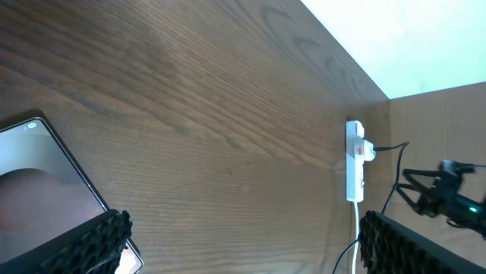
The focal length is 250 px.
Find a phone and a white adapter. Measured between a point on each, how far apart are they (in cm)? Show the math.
Phone: pixel (51, 200), depth: about 19.0 cm
White adapter: pixel (360, 151), depth: about 59.3 cm
Difference in the image plane: about 43.0 cm
Depth difference = 59.3 - 19.0 = 40.3 cm
Total distance = sqrt(difference in the image plane^2 + depth difference^2) = sqrt(43.0^2 + 40.3^2) = 58.9 cm
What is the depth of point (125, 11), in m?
0.255
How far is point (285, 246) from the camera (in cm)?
41.8
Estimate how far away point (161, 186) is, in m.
0.266
